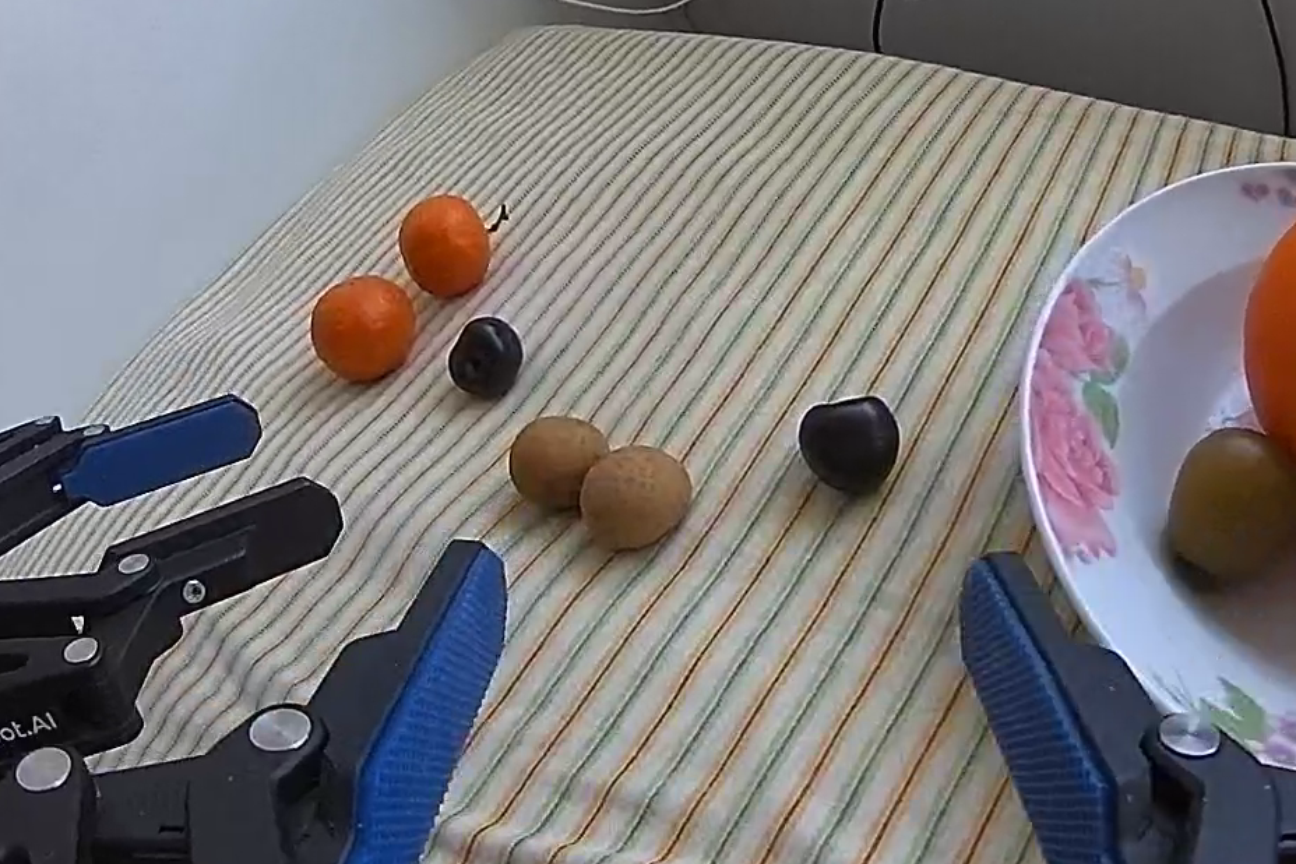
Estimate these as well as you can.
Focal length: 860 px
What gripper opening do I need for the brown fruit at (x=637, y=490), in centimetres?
approximately 2.9 cm

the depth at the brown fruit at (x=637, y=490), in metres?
approximately 0.209 m

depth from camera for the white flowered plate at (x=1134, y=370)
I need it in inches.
approximately 7.6 in

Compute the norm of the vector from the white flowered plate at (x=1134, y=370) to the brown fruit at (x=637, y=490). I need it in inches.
approximately 4.9 in

